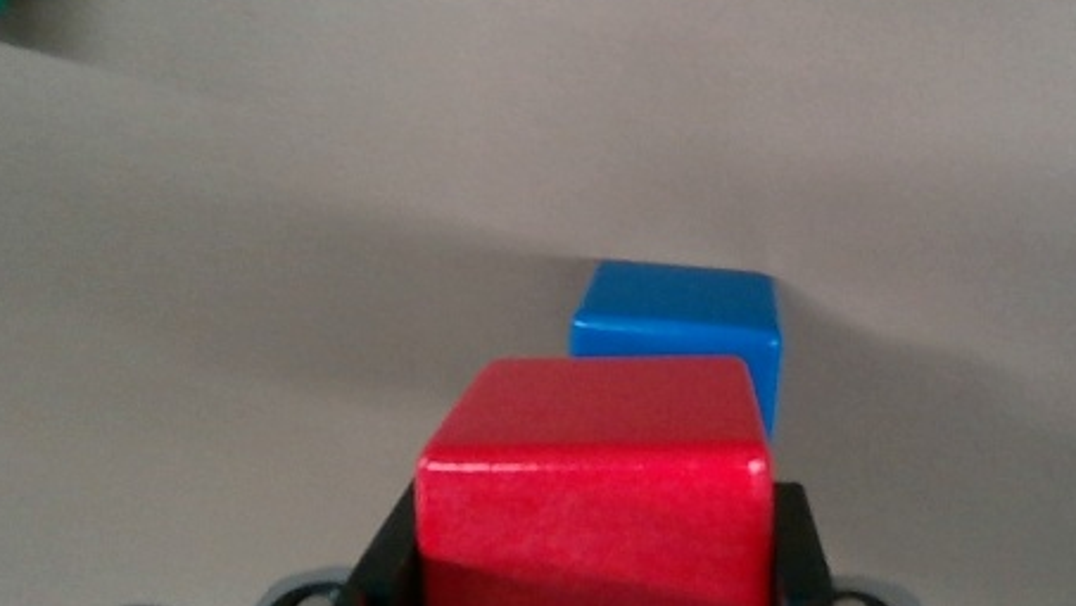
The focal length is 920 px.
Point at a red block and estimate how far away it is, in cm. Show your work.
Location: (592, 490)
Edge pixels: (423, 559), (770, 559)
Size in pixels = 770 - 423 = 347 px
Real size ~ 4.9 cm
Distance from the camera = focal length * real size / size in pixels = 920 * 4.9 / 347 = 13.0 cm
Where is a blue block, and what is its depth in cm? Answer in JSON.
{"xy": [640, 310], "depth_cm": 22.4}
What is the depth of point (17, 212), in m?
0.268
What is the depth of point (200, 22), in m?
0.254
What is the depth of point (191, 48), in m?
0.255
